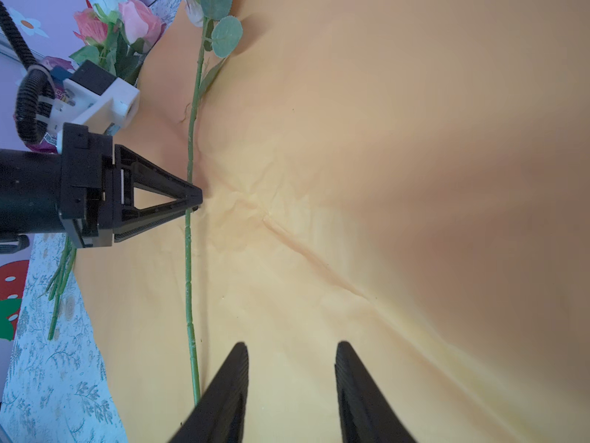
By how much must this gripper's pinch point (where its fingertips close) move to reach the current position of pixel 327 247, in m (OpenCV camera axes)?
(0.027, -0.030, 0.092)

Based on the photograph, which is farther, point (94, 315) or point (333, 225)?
point (94, 315)

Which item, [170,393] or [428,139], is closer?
[428,139]

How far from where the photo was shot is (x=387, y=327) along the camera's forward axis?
16.1 centimetres

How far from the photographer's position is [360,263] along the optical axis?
174 mm

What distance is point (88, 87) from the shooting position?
210 millimetres

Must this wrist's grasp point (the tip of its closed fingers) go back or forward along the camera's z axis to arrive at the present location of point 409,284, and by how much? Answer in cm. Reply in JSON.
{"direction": "forward", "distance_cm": 6.2}

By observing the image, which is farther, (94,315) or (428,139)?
(94,315)

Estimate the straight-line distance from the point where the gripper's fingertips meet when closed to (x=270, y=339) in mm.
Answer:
115

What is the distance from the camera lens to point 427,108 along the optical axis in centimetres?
16.5

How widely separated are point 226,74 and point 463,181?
0.252 metres

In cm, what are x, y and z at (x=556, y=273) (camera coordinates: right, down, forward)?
(12.9, 2.4, 12.5)

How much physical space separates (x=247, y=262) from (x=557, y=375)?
20.0 centimetres

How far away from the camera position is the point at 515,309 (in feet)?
0.430

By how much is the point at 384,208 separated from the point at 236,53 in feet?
0.756

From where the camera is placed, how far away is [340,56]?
20.3 cm

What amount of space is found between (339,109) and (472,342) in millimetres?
169

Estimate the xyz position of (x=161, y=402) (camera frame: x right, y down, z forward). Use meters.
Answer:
(-0.138, 0.175, 0.259)

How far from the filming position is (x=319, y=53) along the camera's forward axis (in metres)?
0.213

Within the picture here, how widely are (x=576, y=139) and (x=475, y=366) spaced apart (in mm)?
121

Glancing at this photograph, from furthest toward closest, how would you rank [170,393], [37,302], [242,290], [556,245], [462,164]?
[37,302] → [170,393] → [242,290] → [462,164] → [556,245]

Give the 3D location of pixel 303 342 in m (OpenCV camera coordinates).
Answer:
(0.006, 0.084, 0.188)

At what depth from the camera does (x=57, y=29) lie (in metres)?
0.515

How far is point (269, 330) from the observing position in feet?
0.668

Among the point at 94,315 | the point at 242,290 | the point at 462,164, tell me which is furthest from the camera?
the point at 94,315

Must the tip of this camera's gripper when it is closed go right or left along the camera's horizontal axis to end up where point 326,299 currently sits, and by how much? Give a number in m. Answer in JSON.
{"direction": "right", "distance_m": 0.025}

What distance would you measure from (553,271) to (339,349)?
0.120m
